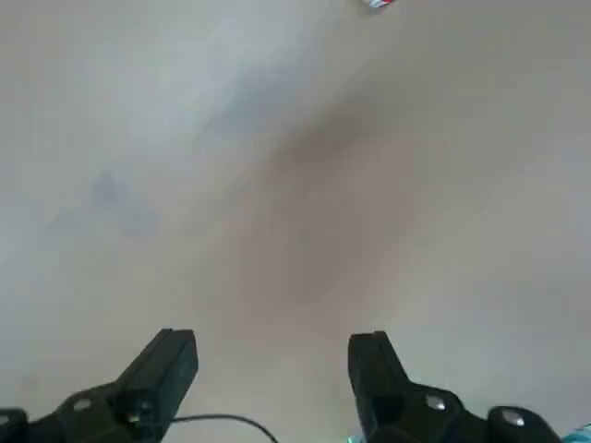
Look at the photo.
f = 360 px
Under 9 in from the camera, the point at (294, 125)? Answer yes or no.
No
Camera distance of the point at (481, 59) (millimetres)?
~413 mm
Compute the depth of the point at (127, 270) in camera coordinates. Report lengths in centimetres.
~48.8 cm
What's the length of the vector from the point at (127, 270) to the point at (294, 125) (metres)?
~0.299 m
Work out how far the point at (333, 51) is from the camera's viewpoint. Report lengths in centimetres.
~39.7 cm
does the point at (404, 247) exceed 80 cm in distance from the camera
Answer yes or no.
No
